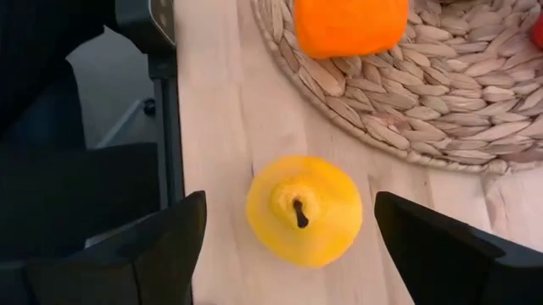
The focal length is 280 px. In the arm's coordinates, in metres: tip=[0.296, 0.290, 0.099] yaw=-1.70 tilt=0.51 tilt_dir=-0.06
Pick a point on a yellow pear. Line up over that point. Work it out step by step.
Yellow pear: at (304, 202)
Where the gripper would land: (294, 199)
Gap right in the image ≈ 0.004 m
Gap up in the image ≈ -0.002 m
Image right, in the arm's axes = (cos(yaw), sin(yaw)) = (cos(-1.70), sin(-1.70)) = (-0.129, -0.992)
Image up, in the arm's axes = (-sin(yaw), cos(yaw)) = (0.992, -0.129)
Move = gap right × image right + gap up × image up = 0.004 × (-0.129, -0.992) + (-0.002) × (0.992, -0.129) = (-0.003, -0.004) m
New position = tip + move = (0.296, 0.290) + (-0.003, -0.004) = (0.293, 0.286) m
Length of the move = √((-0.003)² + (-0.004)²) = 0.005 m
Lined up already (within 0.02 m)? 0.005 < 0.02, so yes
